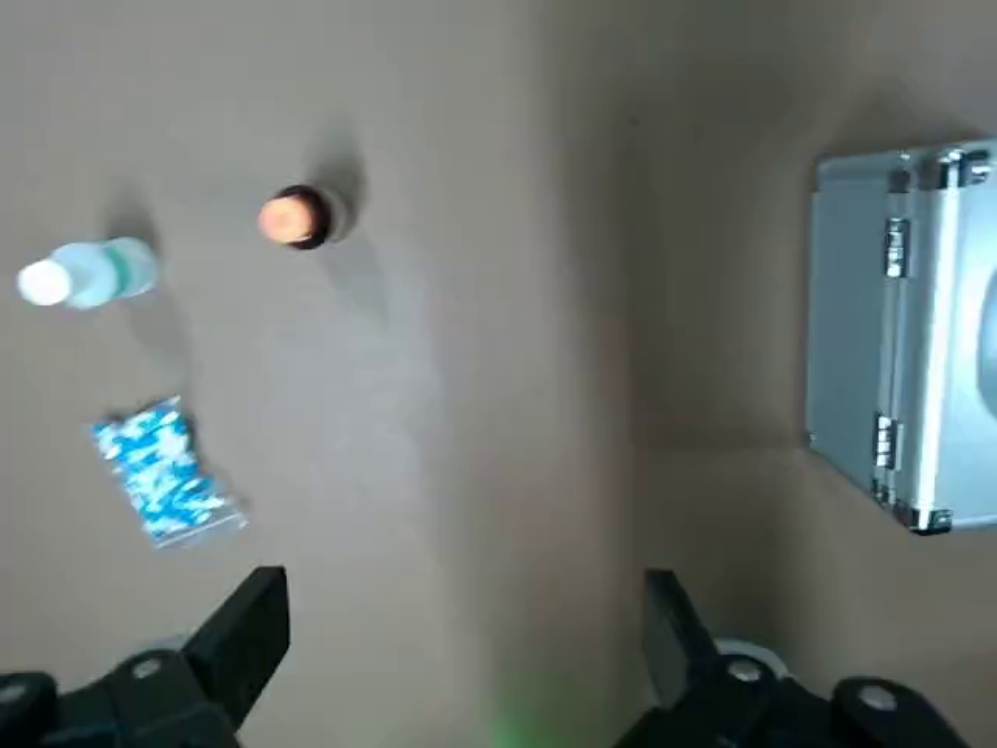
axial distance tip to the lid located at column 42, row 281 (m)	0.250
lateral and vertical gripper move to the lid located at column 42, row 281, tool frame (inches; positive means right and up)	[-11.9, 3.4]
